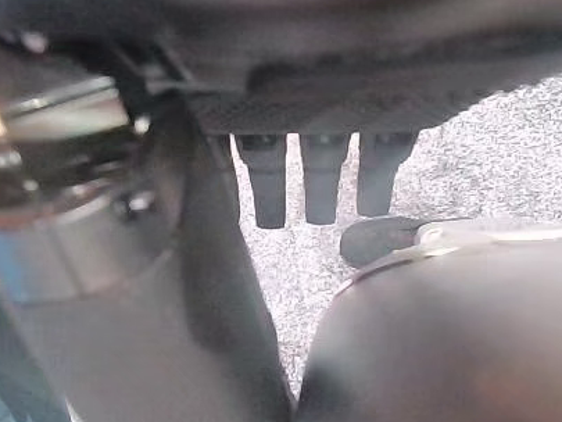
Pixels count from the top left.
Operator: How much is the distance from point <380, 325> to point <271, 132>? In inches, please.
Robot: About 2 inches.
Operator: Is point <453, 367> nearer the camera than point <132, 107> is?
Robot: No.
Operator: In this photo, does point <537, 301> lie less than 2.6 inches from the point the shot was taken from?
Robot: No.
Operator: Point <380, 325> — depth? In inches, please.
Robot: About 4 inches.
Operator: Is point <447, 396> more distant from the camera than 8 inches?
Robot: No.
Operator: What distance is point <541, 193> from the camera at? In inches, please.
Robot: About 22 inches.
